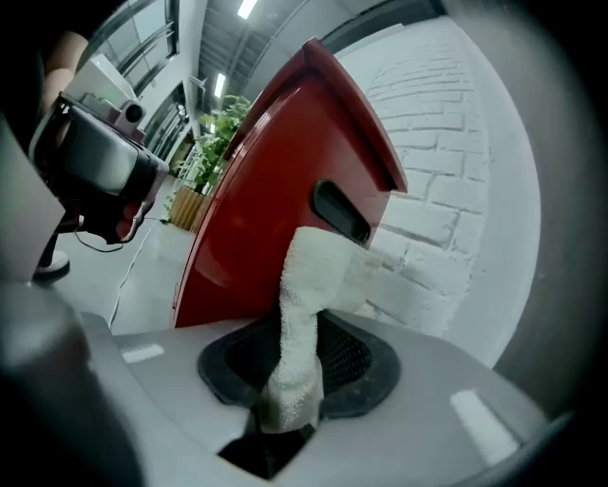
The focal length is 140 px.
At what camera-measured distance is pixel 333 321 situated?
0.08m

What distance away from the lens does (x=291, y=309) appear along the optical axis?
9.0cm

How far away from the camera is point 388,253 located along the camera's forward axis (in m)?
0.21

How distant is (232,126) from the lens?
1.08 m

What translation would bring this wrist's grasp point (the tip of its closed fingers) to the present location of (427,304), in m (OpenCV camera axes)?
(0.172, 0.036, 0.036)

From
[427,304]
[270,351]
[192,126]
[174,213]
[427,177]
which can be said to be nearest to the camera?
[270,351]

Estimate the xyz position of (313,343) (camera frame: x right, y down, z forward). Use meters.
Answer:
(0.008, 0.077, 0.089)

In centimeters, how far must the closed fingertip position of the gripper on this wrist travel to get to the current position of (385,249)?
18.3

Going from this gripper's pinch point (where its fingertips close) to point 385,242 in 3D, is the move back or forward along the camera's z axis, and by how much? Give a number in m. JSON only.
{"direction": "forward", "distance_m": 0.113}

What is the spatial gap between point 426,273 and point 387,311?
3.05 inches

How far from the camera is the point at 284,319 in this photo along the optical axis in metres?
0.09

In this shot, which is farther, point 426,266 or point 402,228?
point 402,228

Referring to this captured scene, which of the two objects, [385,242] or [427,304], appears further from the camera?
[385,242]

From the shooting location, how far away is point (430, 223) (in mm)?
175

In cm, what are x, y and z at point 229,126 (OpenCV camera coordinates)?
(-69.6, -105.3, 108.5)

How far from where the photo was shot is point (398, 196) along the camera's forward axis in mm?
225

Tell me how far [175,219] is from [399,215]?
1.78 m

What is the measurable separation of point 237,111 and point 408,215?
1.66m

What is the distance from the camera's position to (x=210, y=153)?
1.10m

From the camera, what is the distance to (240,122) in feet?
3.52

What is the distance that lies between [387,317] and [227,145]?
5.637ft

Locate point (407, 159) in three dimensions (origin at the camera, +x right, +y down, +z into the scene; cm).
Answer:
(20.9, -15.6, 22.9)

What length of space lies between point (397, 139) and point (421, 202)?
18.0cm

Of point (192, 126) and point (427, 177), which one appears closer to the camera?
point (427, 177)

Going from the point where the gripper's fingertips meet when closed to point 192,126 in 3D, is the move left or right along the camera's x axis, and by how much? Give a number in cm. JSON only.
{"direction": "left", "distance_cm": 406.7}

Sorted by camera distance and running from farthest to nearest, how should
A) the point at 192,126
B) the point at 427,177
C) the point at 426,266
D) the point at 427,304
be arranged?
the point at 192,126 → the point at 427,177 → the point at 426,266 → the point at 427,304

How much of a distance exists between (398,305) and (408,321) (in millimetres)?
26
